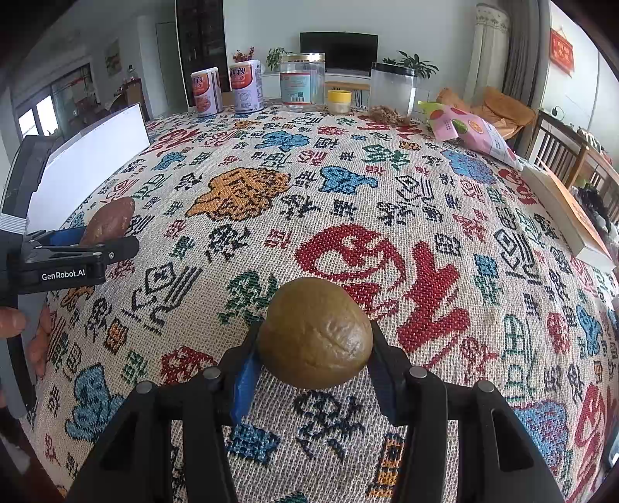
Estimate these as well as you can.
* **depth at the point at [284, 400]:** 0.101 meters.
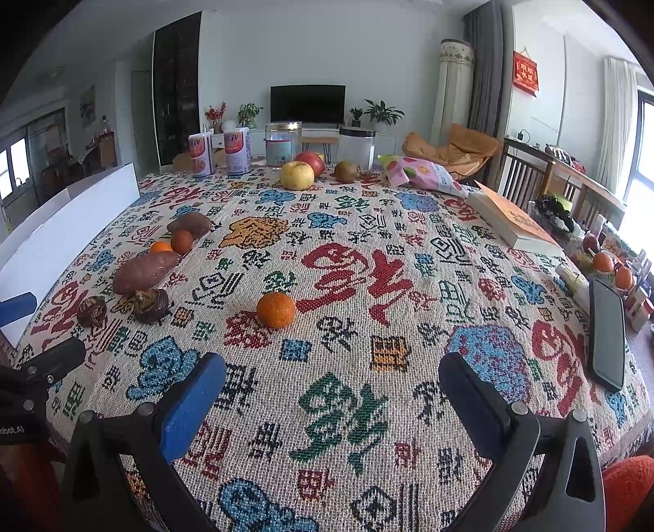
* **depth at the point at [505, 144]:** 1.658 meters.
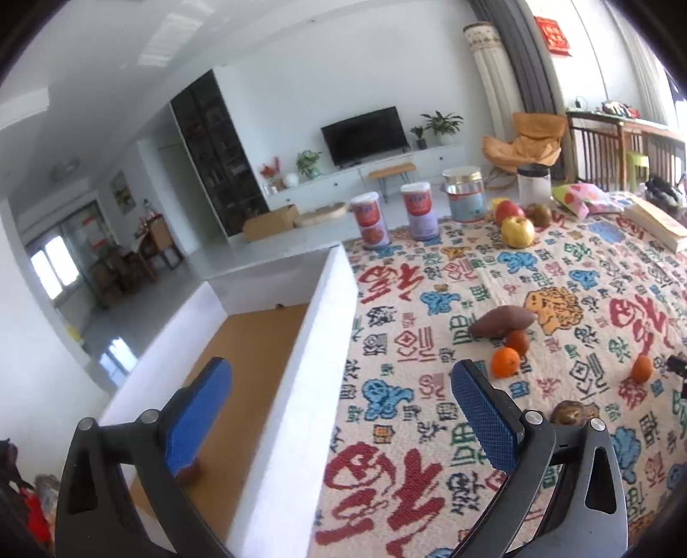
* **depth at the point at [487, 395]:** 0.076 meters.
